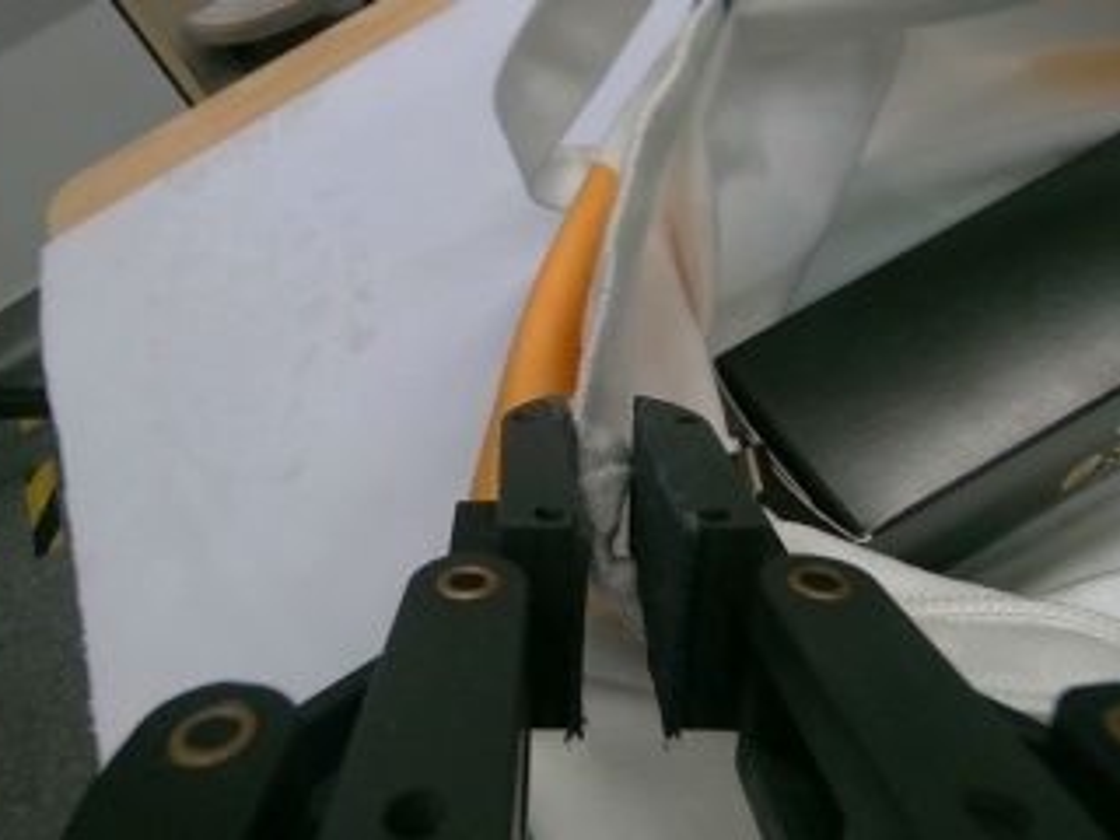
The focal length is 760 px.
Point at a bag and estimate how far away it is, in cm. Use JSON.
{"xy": [1013, 85], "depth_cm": 19.0}
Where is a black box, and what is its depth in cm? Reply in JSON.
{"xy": [971, 383], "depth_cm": 14.1}
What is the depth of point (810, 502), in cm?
14.2
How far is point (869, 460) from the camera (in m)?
0.139
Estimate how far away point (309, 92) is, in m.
0.384
